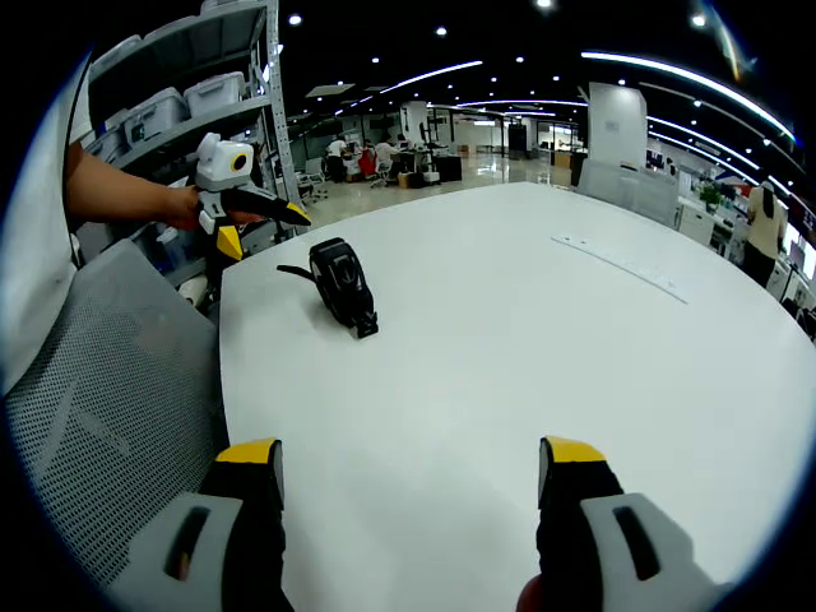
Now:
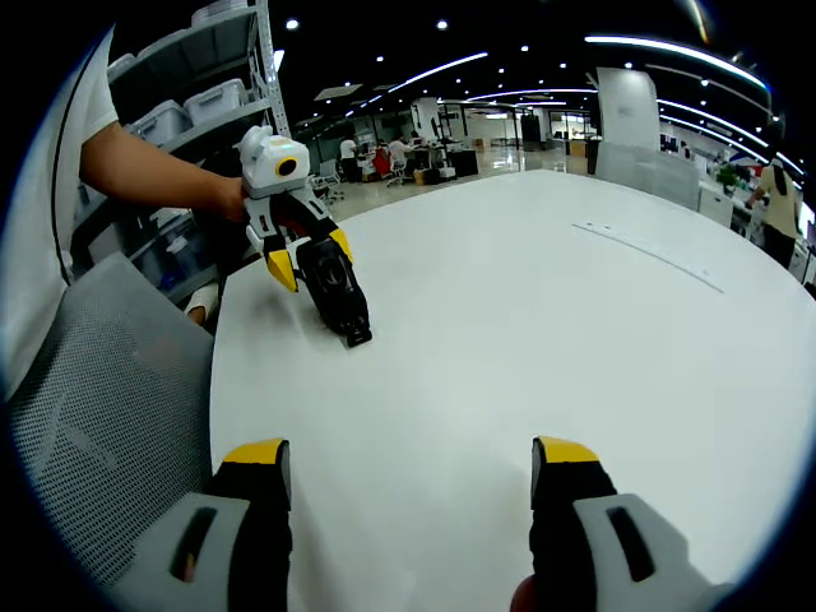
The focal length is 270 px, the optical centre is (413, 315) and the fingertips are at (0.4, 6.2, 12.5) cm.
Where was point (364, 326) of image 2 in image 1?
[372, 320]
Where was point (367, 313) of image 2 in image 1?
[373, 308]
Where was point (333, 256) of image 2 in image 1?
[346, 257]
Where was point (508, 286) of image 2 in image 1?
[494, 291]
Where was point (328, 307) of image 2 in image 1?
[338, 303]
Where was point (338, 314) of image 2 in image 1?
[346, 309]
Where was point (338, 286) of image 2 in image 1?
[351, 284]
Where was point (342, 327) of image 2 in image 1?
[353, 320]
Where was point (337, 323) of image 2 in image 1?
[347, 316]
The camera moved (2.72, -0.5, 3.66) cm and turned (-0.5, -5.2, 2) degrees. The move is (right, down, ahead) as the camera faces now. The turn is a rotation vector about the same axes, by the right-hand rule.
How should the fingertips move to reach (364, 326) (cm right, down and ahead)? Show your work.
In image 1: (372, 320)
Lens distortion: small
Corrected for the turn = (372, 320) rotated by (0.5, 5.2, -2) degrees = (397, 319)
Shift in x = 397 - 364 = 33 px
Pixels from centre = 397 - 413 = -16 px
Depth = (focal length * move right - pixels from centre * move ahead) / shift = (270 * 2.72 - (-16) * 3.66) / 33 = (734.4 - (-58.56)) / 33 = 792.96 / 33 = 24.0 cm
Right of the camera = (x - centre x) * depth / focal length = (364 - 413) * 24.0 / 270 = -4.4 cm
Down from the camera = (y - centre y) * depth / focal length = (326 - 315) * 24.0 / 270 = 1.0 cm
From the fingertips = (right, down, depth) - fingertips = (-4.4, 1.0, 24.0) - (0.4, 6.2, 12.5) = (-4.8, -5.2, 11.5) cm
Between the fingers? no
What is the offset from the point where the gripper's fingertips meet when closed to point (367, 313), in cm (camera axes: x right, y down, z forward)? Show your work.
In image 1: (373, 308)
Lens distortion: small
Corrected for the turn = (373, 308) rotated by (0.5, 5.2, -2) degrees = (398, 307)
Shift in x = 398 - 367 = 31 px
Pixels from centre = 398 - 413 = -15 px
Depth = (focal length * move right - pixels from centre * move ahead) / shift = (270 * 2.72 - (-15) * 3.66) / 31 = (734.4 - (-54.9)) / 31 = 789.3 / 31 = 25.5 cm
Right of the camera = (x - centre x) * depth / focal length = (367 - 413) * 25.5 / 270 = -4.3 cm
Down from the camera = (y - centre y) * depth / focal length = (313 - 315) * 25.5 / 270 = -0.2 cm
From the fingertips = (right, down, depth) - fingertips = (-4.3, -0.2, 25.5) - (0.4, 6.2, 12.5) = (-4.7, -6.4, 13.0) cm
Between the fingers? no
